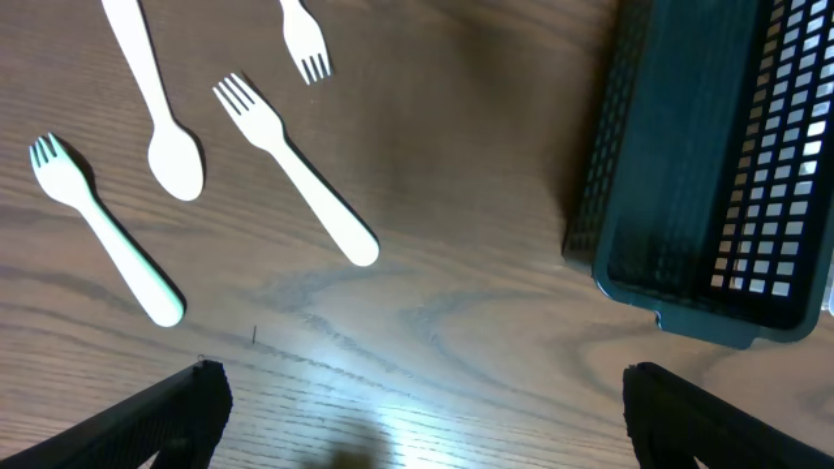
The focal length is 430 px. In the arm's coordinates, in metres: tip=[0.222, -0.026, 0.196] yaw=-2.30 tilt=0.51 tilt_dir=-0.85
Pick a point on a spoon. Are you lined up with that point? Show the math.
Spoon: pixel (175, 160)
Spot straight below the gripper: (398, 296)
Gap right in the picture: about -0.157 m
Gap up in the picture: about 0.095 m
Picture right, in the arm's axes = (cos(yaw), sin(yaw)) = (cos(-2.30), sin(-2.30)) = (-0.666, -0.746)
Picture up, in the arm's axes = (-sin(yaw), cos(yaw)) = (0.746, -0.666)
Move = gap right * picture right + gap up * picture up = -0.157 * (-0.666, -0.746) + 0.095 * (0.746, -0.666) = (0.175, 0.054) m
Target = tip + move = (0.222, -0.026) + (0.175, 0.054) = (0.397, 0.028) m
Length of the move = sqrt(0.175^2 + 0.054^2) = 0.183 m
Lined up (within 0.02 m)? 0.183 >= 0.02, so no
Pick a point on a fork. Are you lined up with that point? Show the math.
Fork: pixel (61, 180)
Spot straight below the gripper: (398, 296)
Gap right in the picture: about -0.231 m
Gap up in the picture: about 0.078 m
Picture right, in the arm's axes = (cos(yaw), sin(yaw)) = (cos(-2.30), sin(-2.30)) = (-0.666, -0.746)
Picture up, in the arm's axes = (-sin(yaw), cos(yaw)) = (0.746, -0.666)
Move = gap right * picture right + gap up * picture up = -0.231 * (-0.666, -0.746) + 0.078 * (0.746, -0.666) = (0.212, 0.120) m
Target = tip + move = (0.222, -0.026) + (0.212, 0.120) = (0.434, 0.094) m
Length of the move = sqrt(0.212^2 + 0.120^2) = 0.244 m
Lined up (within 0.02 m)? 0.244 >= 0.02, so no
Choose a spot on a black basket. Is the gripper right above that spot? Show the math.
Black basket: pixel (701, 229)
Spot straight below the gripper: (398, 296)
Gap right in the picture: about 0.222 m
Gap up in the picture: about 0.051 m
Picture right, in the arm's axes = (cos(yaw), sin(yaw)) = (cos(-2.30), sin(-2.30)) = (-0.666, -0.746)
Picture up, in the arm's axes = (-sin(yaw), cos(yaw)) = (0.746, -0.666)
Move = gap right * picture right + gap up * picture up = 0.222 * (-0.666, -0.746) + 0.051 * (0.746, -0.666) = (-0.110, -0.200) m
Target = tip + move = (0.222, -0.026) + (-0.110, -0.200) = (0.112, -0.226) m
Length of the move = sqrt((-0.110)^2 + (-0.200)^2) = 0.228 m
Lined up (within 0.02 m)? 0.228 >= 0.02, so no
